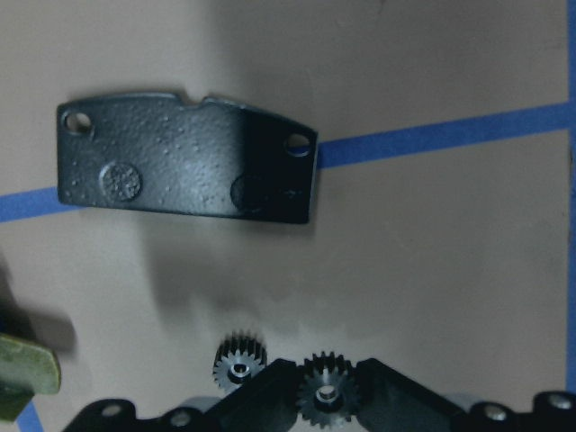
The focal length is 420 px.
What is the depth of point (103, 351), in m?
0.174
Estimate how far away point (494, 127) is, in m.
0.159
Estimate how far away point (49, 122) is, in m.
0.150
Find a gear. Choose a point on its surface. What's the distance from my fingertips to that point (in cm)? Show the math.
Where the fingertips would meet: at (322, 367), depth ≈ 16.0 cm
Gear: at (328, 396), depth ≈ 13.3 cm
Ahead = object depth - fingertip depth = 13.3 - 16.0 = -2.7 cm
Right of the fingertips ≈ 0.0 cm
Down from the fingertips ≈ -0.1 cm
Distance = sqrt(ahead^2 + right^2 + down^2) = sqrt((-2.7)^2 + 0.0^2 + (-0.1)^2) = 2.7 cm
